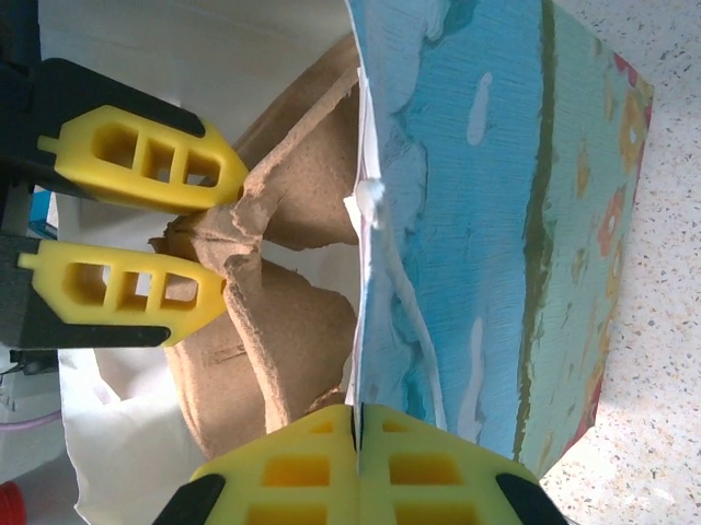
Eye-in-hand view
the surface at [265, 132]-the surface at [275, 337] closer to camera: the surface at [275, 337]
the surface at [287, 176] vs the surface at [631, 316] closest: the surface at [287, 176]
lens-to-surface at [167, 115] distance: 11.4 cm
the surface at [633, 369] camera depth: 28.7 cm
